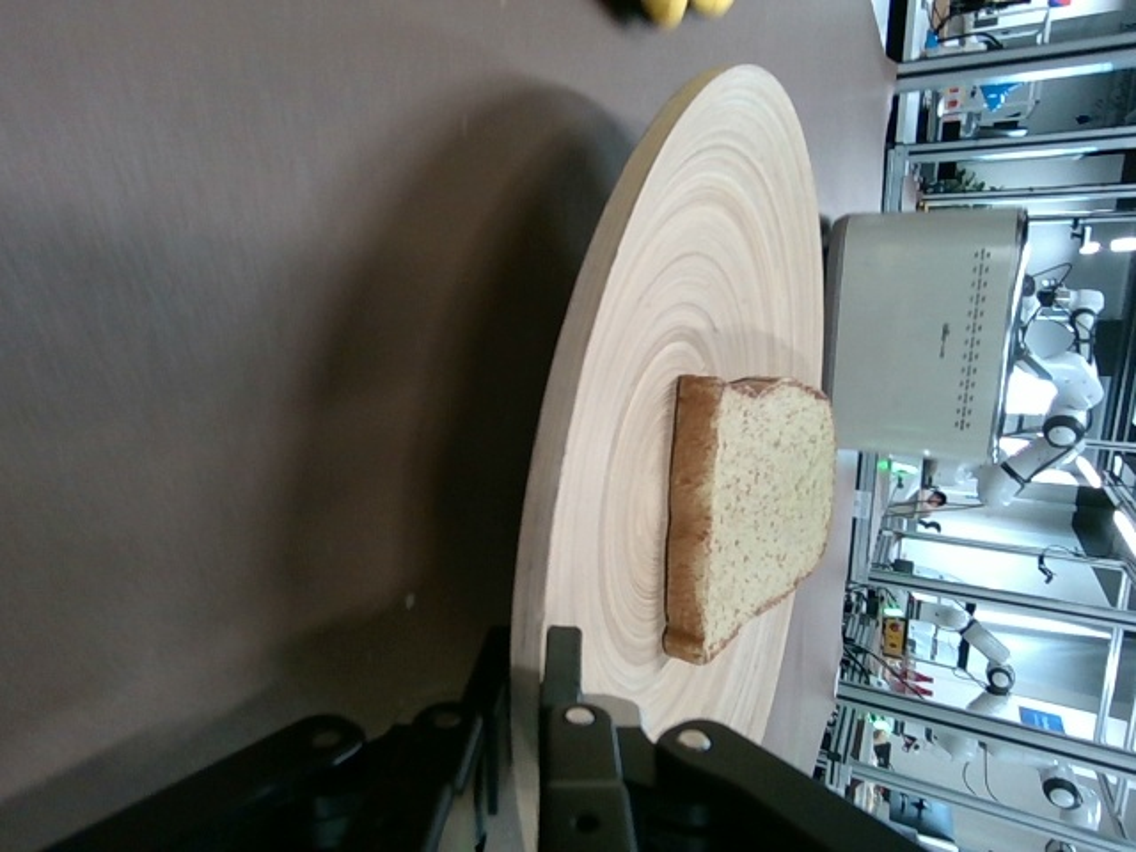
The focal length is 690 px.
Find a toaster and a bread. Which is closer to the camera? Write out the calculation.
Toaster: at (923, 329), depth ≈ 63.5 cm
Bread: at (757, 508), depth ≈ 27.3 cm
Compare the depths: 27.3 < 63.5
Closer: bread
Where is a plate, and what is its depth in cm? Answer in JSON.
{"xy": [710, 283], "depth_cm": 24.1}
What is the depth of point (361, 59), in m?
0.15
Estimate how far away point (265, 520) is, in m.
0.14
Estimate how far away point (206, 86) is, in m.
0.12
